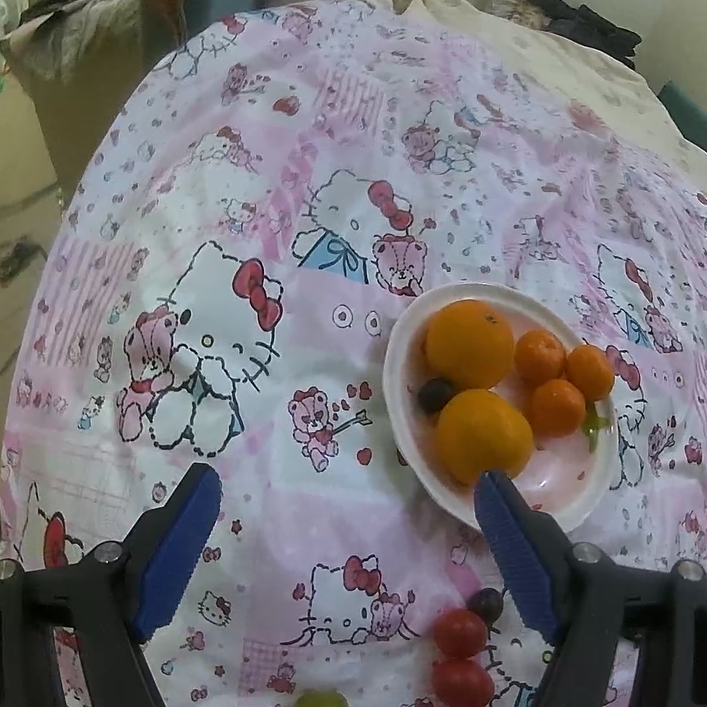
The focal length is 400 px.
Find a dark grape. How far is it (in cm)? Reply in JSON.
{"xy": [435, 395], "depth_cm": 25.0}
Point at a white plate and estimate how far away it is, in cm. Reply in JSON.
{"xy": [591, 502], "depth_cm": 23.2}
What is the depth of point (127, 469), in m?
0.185
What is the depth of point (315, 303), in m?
0.266
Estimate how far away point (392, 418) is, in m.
0.228
